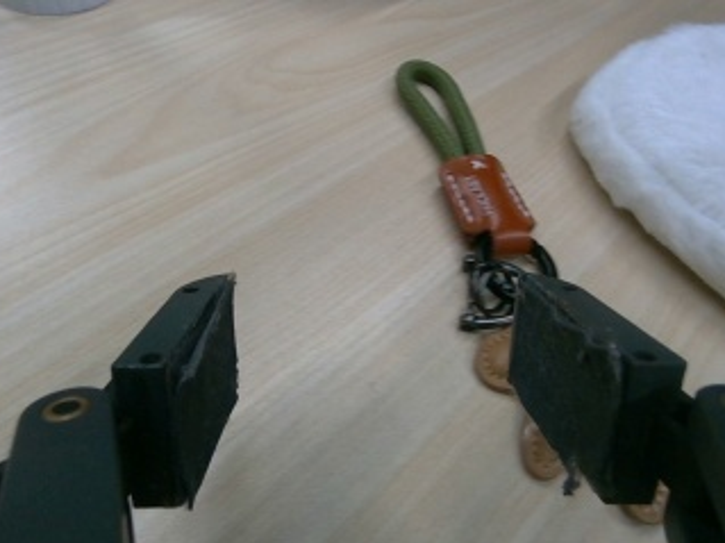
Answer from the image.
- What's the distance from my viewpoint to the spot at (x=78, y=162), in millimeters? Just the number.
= 164
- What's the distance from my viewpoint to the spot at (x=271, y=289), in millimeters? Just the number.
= 145
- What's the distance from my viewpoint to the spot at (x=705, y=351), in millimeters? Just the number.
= 155
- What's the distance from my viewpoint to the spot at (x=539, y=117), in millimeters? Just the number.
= 216
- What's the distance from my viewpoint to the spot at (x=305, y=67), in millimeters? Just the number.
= 215
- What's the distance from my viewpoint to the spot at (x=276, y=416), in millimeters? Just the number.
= 123
